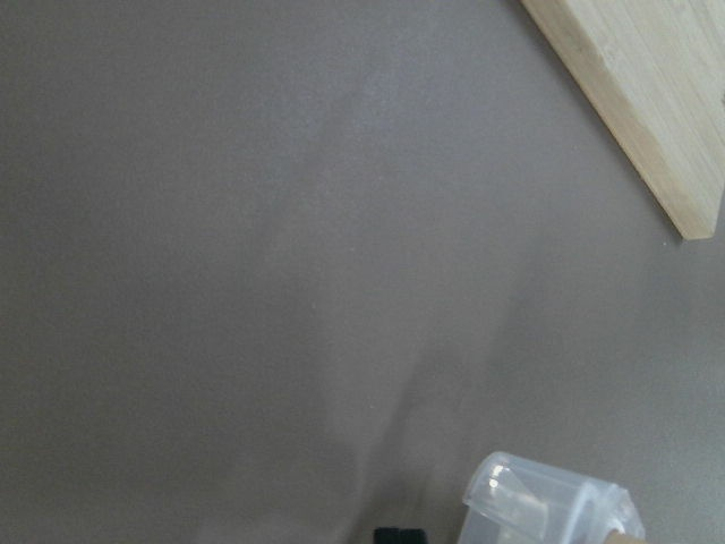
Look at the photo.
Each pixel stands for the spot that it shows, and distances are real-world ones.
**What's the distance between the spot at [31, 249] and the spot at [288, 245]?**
I get 0.067 m.

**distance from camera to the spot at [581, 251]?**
0.259 m or so.

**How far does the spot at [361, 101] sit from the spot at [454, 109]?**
Around 0.046 m, point to point.

